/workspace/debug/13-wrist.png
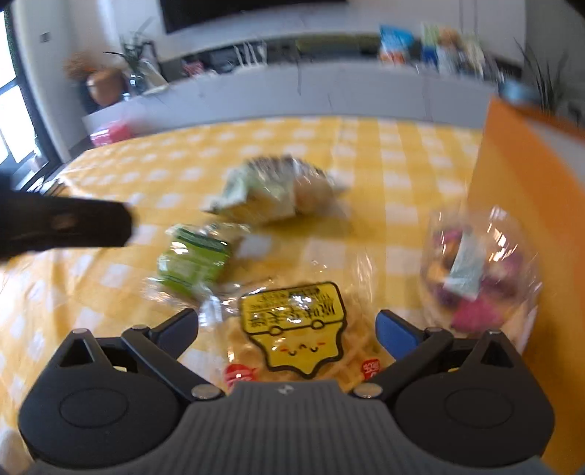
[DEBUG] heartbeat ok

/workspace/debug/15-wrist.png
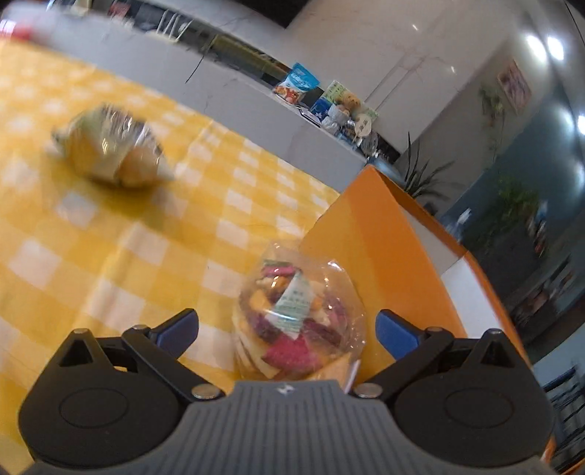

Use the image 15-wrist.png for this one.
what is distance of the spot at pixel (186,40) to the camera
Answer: 1.223 m
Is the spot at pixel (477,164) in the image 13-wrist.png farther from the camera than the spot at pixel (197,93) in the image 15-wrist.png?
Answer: No
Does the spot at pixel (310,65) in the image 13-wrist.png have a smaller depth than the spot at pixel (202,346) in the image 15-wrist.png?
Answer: No
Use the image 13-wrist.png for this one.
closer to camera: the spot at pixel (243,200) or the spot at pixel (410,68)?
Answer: The spot at pixel (243,200)
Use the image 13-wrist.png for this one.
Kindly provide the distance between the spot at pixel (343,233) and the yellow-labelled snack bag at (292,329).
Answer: 0.111 m
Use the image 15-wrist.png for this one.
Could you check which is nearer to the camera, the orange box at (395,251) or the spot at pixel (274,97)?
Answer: The orange box at (395,251)
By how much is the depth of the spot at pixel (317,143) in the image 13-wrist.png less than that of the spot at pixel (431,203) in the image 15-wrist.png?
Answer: 1.726 m
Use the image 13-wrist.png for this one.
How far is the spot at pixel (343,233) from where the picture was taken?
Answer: 0.219 m
